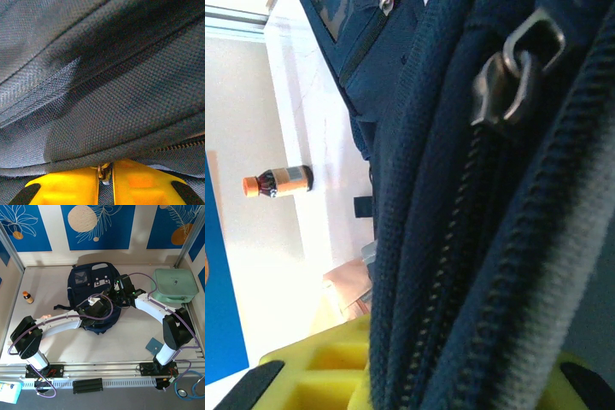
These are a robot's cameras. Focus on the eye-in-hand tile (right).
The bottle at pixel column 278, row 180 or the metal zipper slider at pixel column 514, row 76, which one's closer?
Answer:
metal zipper slider
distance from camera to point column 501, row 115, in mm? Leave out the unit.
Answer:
57
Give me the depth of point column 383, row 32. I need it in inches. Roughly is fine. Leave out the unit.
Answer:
8
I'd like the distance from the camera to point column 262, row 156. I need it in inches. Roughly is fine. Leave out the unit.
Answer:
26
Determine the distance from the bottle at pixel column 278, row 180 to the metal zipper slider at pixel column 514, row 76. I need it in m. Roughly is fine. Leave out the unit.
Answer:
0.52
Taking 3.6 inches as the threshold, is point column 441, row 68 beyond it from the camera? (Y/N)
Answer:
N
